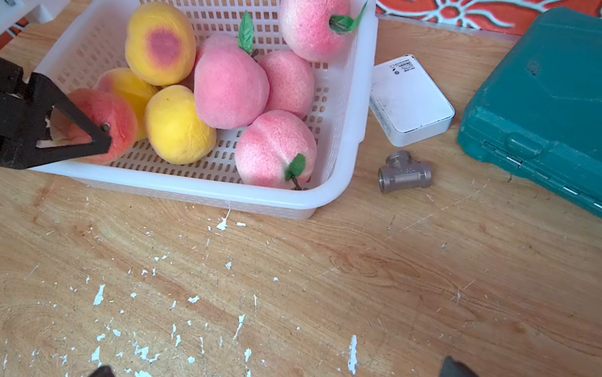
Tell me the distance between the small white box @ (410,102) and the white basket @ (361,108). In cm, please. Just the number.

12.9

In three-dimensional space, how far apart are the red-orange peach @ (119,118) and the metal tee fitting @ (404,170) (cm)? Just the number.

28.0

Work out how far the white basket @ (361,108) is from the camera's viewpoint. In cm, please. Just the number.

28.1

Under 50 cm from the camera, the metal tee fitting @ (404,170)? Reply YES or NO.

YES

